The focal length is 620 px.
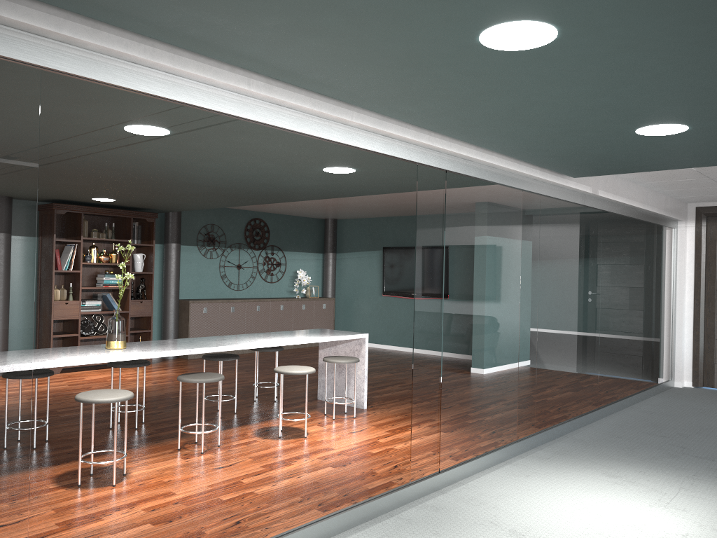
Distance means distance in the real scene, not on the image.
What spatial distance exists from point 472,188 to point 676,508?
2.15m

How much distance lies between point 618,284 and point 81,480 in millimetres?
4833

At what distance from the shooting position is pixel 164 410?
18.0ft

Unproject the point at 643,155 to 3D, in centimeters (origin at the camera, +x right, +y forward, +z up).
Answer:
(178, 388, 71)

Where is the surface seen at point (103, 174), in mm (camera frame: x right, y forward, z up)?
(-2146, 5220, 792)

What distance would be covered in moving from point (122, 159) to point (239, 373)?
3.79 metres

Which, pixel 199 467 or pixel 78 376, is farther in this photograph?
pixel 78 376

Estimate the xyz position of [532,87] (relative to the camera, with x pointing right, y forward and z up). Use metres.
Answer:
(0.71, 2.53, 0.74)

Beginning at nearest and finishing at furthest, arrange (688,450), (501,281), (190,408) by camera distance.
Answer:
(501,281)
(688,450)
(190,408)

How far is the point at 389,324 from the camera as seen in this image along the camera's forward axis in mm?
10398

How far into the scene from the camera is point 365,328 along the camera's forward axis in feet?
35.2

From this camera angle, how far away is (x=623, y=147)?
365cm

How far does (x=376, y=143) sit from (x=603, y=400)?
12.4ft

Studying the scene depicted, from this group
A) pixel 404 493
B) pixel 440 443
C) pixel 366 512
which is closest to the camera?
pixel 366 512

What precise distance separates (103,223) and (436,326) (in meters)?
5.89

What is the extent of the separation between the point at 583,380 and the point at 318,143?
3.17 m

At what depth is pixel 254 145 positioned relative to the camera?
3845 millimetres

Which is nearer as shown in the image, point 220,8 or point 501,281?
point 220,8

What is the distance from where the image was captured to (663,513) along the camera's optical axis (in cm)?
335

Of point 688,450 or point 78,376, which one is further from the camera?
point 78,376

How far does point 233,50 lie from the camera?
2200 millimetres

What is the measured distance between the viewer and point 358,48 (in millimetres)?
2148

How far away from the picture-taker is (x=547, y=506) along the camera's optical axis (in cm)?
342
